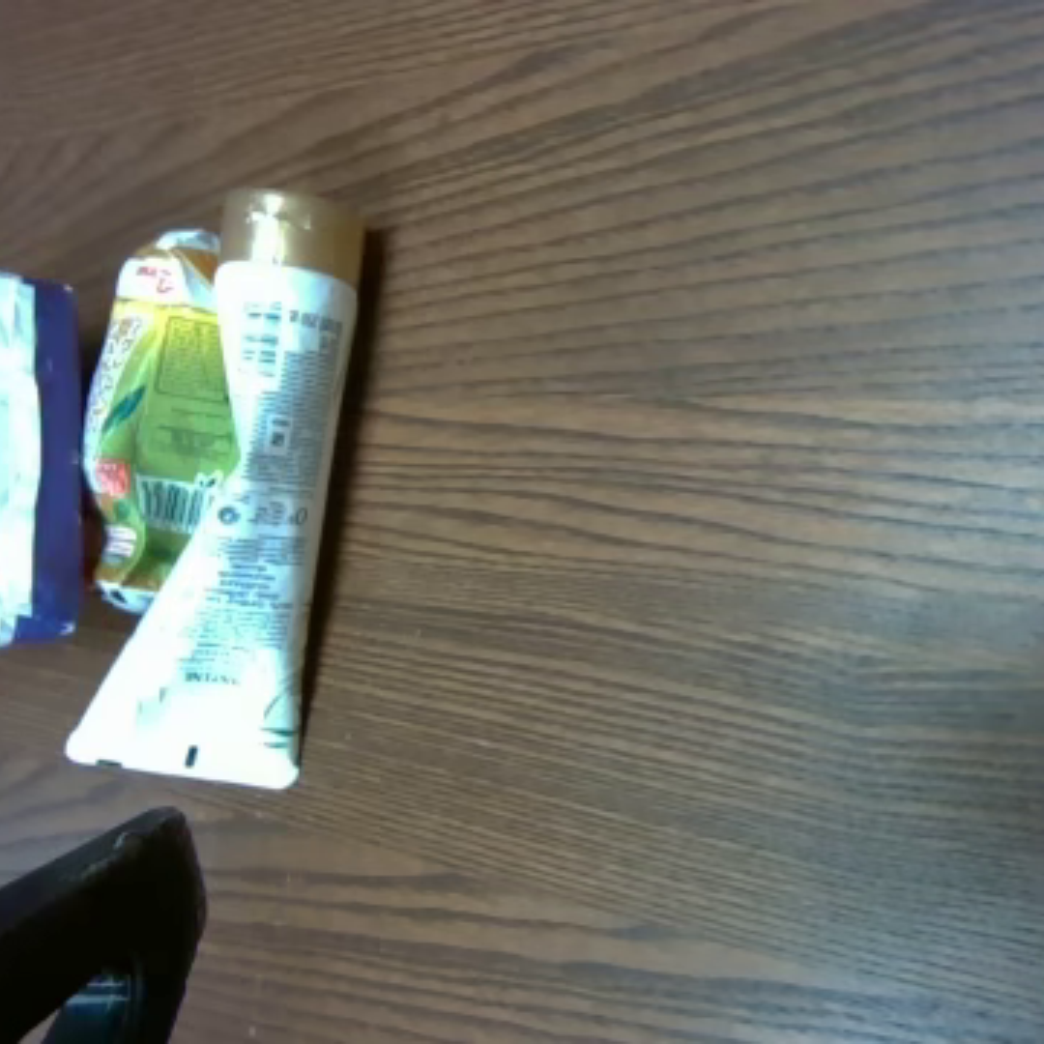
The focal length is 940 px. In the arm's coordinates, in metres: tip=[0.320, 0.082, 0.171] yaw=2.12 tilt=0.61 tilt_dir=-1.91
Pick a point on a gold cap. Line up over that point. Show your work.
Gold cap: at (294, 230)
Going straight down, the gripper lands at: (919, 667)
Gap right in the picture ≈ -0.197 m
Gap up in the picture ≈ 0.138 m
Picture right, in the arm's axes = (cos(yaw), sin(yaw)) = (cos(2.12), sin(2.12)) = (-0.522, 0.853)
Picture up, in the arm's axes = (-sin(yaw), cos(yaw)) = (-0.853, -0.522)
Move = gap right × picture right + gap up × picture up = -0.197 × (-0.522, 0.853) + 0.138 × (-0.853, -0.522) = (-0.015, -0.240) m
Goal = tip + move = (0.320, 0.082) + (-0.015, -0.240) = (0.305, -0.158) m
Length of the move = √((-0.015)² + (-0.240)²) = 0.240 m
Lined up already (within 0.02 m)? 0.240 ≥ 0.02, so no
